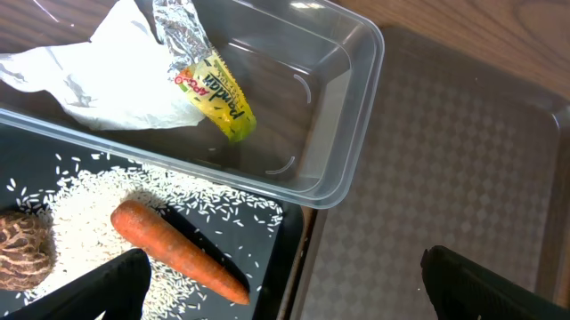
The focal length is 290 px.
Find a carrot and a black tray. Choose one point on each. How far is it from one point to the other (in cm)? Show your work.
Carrot: at (143, 228), depth: about 22.0 cm
Black tray: at (28, 160), depth: about 22.9 cm
Difference in the image plane: about 11.0 cm
Depth difference = 22.9 - 22.0 = 0.9 cm
Straight-line distance = sqrt(difference in the image plane^2 + depth difference^2) = sqrt(11.0^2 + 0.9^2) = 11.0 cm
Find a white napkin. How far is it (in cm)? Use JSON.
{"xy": [101, 75], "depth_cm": 23.2}
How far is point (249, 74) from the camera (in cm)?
27.4
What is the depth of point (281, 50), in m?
0.264
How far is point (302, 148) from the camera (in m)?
0.282
